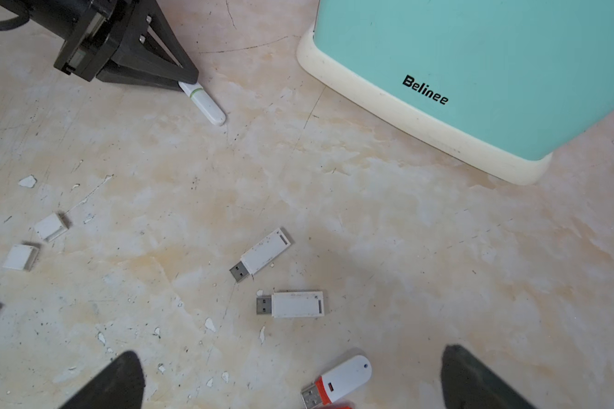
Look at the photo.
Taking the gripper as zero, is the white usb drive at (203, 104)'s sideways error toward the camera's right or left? Left
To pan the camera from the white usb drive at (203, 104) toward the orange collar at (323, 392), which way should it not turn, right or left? Left
